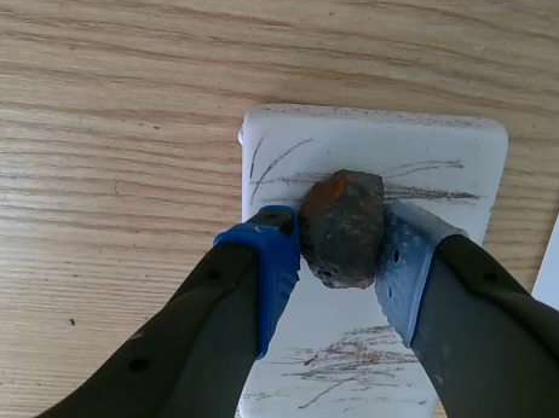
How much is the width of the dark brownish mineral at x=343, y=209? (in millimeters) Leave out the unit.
22

